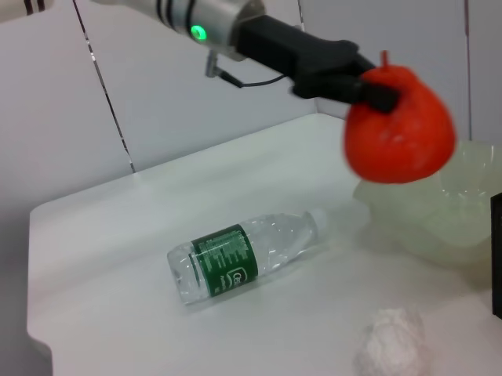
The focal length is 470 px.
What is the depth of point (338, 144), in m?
0.82
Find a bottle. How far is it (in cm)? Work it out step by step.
Pixel: (209, 265)
Edge pixels: (175, 278), (326, 223)
Size in the image = sqrt((326 - 175)^2 + (278 - 223)^2) = 161 px
Physical size: about 17.4 cm
Depth = focal length * physical size / size in the image = 470 * 17.4 / 161 = 50.8 cm
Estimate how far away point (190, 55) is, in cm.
89.6
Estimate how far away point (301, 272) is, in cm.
50.8
